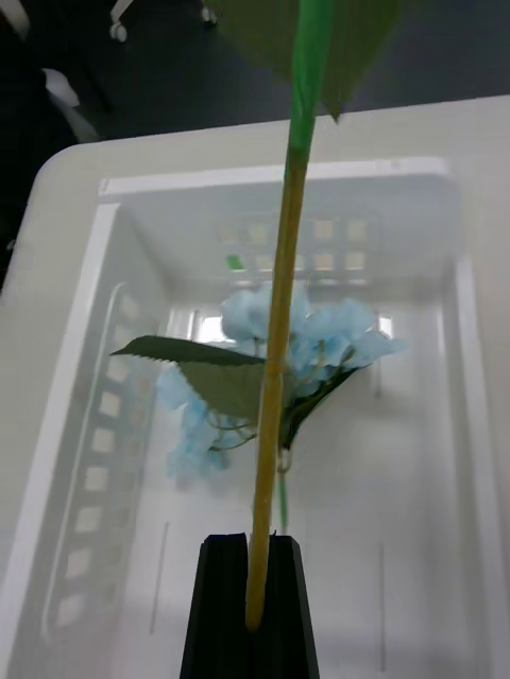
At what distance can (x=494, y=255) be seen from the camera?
35.7 centimetres

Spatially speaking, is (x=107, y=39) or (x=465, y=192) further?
(x=107, y=39)

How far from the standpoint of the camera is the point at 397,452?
12.16 inches

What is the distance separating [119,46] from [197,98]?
53.5 cm

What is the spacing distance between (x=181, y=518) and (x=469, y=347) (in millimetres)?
249

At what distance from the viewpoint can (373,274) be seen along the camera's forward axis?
350mm

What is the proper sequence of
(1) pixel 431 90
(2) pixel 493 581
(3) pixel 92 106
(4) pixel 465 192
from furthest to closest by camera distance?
1. (3) pixel 92 106
2. (1) pixel 431 90
3. (4) pixel 465 192
4. (2) pixel 493 581

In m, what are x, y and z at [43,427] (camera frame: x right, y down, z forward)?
(-0.128, 0.053, 0.252)

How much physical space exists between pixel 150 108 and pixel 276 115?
0.506 metres

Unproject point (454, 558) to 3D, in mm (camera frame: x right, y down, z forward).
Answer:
(137, 149, 280)

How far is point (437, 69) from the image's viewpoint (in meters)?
1.434

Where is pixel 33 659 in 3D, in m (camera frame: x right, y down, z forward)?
(-0.120, 0.175, 0.225)

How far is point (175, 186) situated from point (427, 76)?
154.4cm

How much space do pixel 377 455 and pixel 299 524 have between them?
0.253 ft

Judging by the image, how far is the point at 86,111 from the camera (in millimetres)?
1649

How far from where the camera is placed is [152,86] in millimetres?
1632

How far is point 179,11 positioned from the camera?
1776 mm

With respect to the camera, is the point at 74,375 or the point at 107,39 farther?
the point at 107,39

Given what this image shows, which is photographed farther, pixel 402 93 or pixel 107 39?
pixel 107 39

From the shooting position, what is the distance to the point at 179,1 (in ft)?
5.904

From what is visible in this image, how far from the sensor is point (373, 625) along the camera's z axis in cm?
27.4

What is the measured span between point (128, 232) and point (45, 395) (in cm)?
18.1

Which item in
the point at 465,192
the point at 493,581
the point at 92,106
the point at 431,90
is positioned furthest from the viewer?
the point at 92,106
